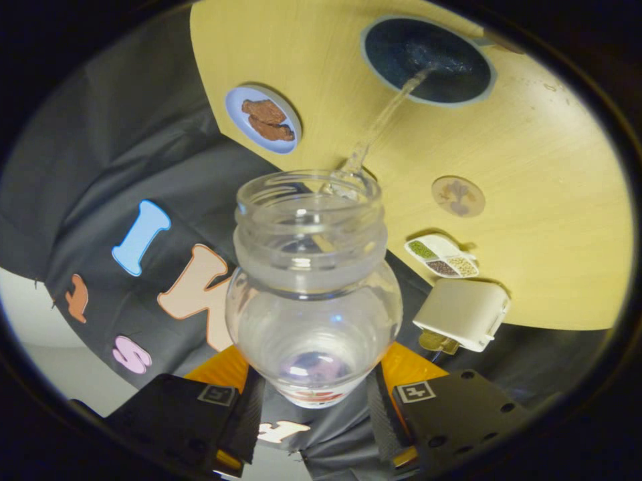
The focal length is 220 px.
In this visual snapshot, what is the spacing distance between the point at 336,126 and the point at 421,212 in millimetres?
233

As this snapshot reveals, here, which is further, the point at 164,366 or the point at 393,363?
the point at 164,366

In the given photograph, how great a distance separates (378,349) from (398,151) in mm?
301

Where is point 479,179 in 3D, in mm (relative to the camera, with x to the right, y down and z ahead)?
(207, -94, 222)

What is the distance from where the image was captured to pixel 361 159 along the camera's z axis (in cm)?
35.3

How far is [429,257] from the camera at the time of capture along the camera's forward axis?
43.4cm

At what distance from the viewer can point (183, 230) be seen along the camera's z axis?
624 millimetres

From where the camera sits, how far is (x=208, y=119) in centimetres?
61.9

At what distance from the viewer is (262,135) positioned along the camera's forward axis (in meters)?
0.425

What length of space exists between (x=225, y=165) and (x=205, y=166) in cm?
7.2

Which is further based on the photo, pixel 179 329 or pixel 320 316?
pixel 179 329

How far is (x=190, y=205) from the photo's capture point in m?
0.630

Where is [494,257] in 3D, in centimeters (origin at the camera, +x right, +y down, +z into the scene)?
(33.4, 3.3, 32.4)

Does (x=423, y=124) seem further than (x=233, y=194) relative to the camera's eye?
No

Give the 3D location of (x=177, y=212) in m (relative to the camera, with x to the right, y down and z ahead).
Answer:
(-0.482, -0.113, 0.622)

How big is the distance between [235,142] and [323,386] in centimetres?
79.4

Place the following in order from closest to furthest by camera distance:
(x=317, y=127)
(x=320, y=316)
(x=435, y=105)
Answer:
(x=320, y=316) < (x=435, y=105) < (x=317, y=127)

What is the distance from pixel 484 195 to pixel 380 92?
20.6cm

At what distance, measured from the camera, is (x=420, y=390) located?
5.9cm

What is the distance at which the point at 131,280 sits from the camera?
0.570 metres

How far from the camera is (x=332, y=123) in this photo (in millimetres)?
306

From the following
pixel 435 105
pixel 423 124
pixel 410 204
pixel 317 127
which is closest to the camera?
pixel 435 105
